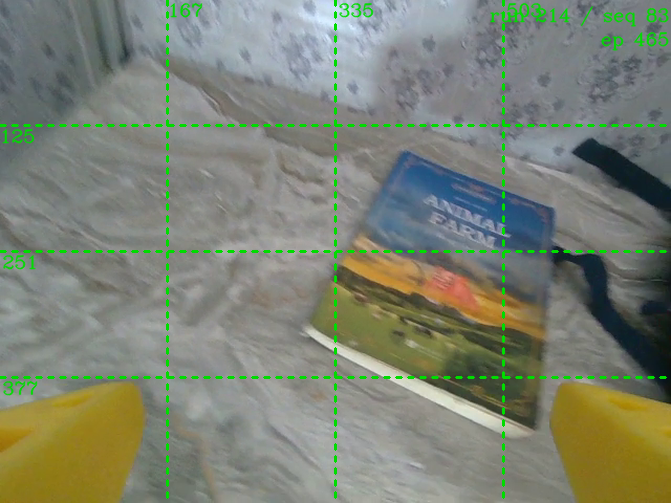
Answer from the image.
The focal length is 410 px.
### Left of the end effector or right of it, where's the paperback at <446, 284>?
Right.

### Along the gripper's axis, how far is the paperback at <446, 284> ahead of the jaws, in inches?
About 7.4 in.

